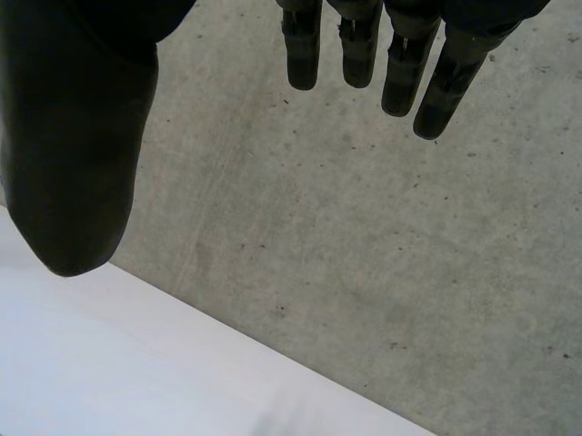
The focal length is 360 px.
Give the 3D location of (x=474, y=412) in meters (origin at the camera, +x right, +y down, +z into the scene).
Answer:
(0.302, 0.322, 0.576)

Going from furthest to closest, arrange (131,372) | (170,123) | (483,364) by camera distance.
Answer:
(170,123), (483,364), (131,372)

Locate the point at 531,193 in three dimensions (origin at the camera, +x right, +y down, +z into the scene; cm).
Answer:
(37.5, -3.3, 54.6)

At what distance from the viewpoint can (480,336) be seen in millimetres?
570

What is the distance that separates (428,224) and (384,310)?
6.38 inches

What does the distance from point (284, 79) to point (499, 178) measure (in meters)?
0.40

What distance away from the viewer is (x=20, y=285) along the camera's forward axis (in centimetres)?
53.9

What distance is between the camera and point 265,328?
662mm

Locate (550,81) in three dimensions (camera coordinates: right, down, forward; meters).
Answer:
(0.397, -0.202, 0.535)

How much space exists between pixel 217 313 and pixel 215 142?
1.073 ft

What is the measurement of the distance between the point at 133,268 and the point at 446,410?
63.4 centimetres

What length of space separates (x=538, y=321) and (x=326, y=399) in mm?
353

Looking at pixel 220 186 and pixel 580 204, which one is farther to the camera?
pixel 220 186

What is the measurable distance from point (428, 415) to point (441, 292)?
0.21m

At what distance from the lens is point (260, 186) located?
657 millimetres

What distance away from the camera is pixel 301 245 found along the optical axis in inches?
25.23

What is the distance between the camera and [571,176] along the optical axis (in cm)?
53.2

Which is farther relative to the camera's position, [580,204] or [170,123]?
[170,123]

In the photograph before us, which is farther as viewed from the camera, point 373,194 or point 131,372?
point 373,194

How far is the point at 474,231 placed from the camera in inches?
22.39

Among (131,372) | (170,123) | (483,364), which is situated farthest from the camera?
(170,123)

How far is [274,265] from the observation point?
0.66 m

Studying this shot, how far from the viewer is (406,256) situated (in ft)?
1.95
